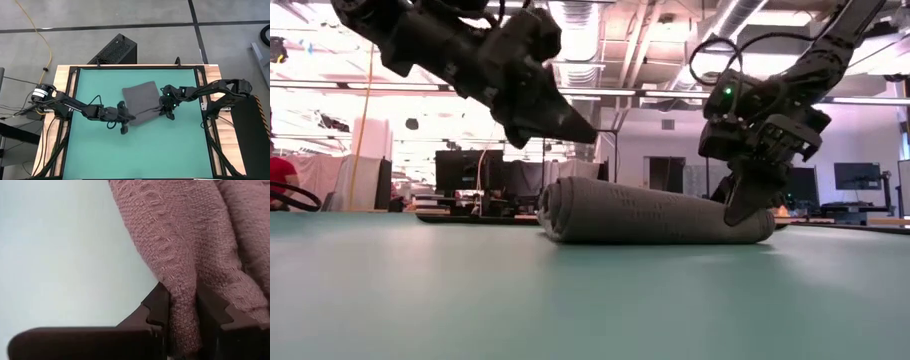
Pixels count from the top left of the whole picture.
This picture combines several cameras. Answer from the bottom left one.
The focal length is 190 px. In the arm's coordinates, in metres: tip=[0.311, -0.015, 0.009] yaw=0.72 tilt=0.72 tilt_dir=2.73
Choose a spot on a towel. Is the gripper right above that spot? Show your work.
Towel: pixel (184, 304)
Spot straight below the gripper: (176, 289)
Gap right in the picture ~ 0.008 m
Gap up in the picture ~ -0.009 m
Picture right, in the arm's axes = (cos(yaw), sin(yaw)) = (cos(0.72), sin(0.72)) = (0.752, 0.659)
Picture up, in the arm's axes = (-sin(yaw), cos(yaw)) = (-0.659, 0.752)
Move = gap right * picture right + gap up * picture up = 0.008 * (0.752, 0.659) + (-0.009) * (-0.659, 0.752) = (0.012, -0.001) m
New position = tip + move = (0.311, -0.015) + (0.012, -0.001) = (0.323, -0.016) m
Distance to move = sqrt(0.012**2 + (-0.001)**2) = 0.012 m
Lined up (within 0.02 m)? 0.012 < 0.02, so yes
